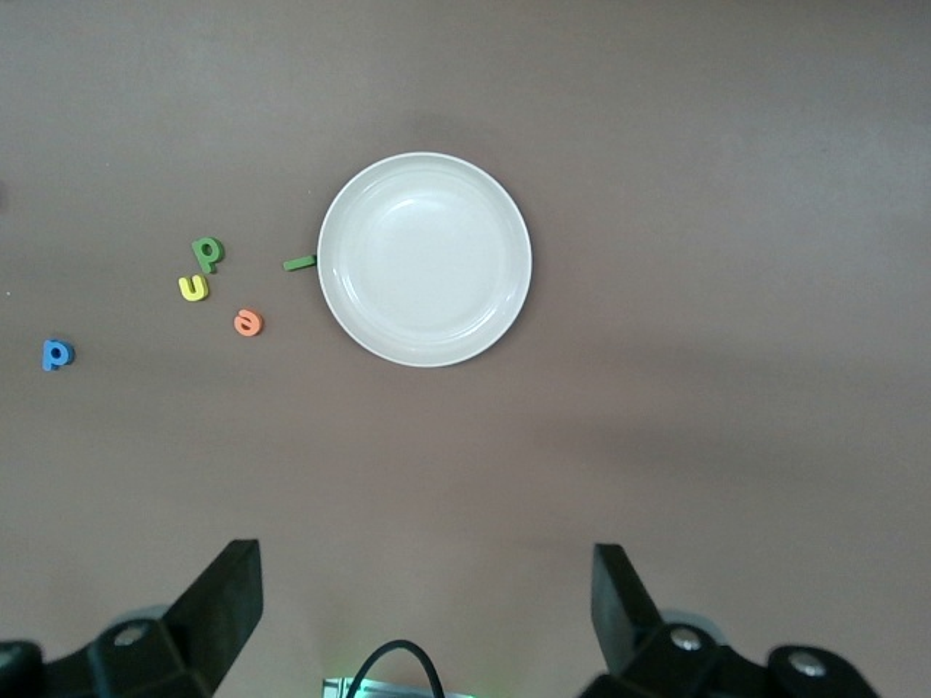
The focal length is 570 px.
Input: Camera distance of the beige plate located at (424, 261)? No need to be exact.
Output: The beige plate located at (424, 261) sits about 0.54 m away.
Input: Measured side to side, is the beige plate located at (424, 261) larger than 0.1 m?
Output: yes
